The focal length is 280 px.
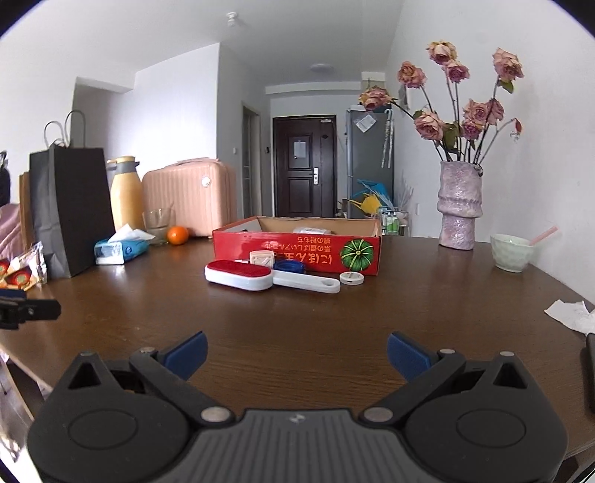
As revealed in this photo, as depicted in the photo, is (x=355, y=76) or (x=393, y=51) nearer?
(x=393, y=51)

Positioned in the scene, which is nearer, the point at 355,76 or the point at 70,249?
the point at 70,249

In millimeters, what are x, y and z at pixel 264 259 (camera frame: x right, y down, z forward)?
(-60, -17, 485)

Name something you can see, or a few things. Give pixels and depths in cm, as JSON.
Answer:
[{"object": "flower vase", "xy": [459, 204], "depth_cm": 63.5}, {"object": "bowl", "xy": [511, 253], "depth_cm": 46.7}, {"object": "red cardboard box", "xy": [298, 253], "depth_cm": 50.6}, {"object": "small beige cube", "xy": [262, 257], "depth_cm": 48.4}, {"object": "white round disc", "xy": [351, 278], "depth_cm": 45.1}]

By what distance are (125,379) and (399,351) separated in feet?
0.357

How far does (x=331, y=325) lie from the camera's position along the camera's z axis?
32.6 cm

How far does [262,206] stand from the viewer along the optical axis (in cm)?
454.2

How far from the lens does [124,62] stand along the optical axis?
2.248 meters

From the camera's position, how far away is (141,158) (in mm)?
2983

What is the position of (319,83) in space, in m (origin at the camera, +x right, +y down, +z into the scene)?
(0.356, -3.187, 3.984)

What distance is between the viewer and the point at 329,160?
4721 millimetres

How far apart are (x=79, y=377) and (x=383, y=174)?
11.089ft

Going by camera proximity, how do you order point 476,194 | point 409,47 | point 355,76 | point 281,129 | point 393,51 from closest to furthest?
point 476,194, point 409,47, point 393,51, point 355,76, point 281,129

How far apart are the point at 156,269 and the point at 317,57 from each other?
382.6cm

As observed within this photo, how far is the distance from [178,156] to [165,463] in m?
3.478

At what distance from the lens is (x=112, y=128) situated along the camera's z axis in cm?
290.9

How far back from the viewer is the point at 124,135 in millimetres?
2920

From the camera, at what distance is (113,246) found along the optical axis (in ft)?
1.883
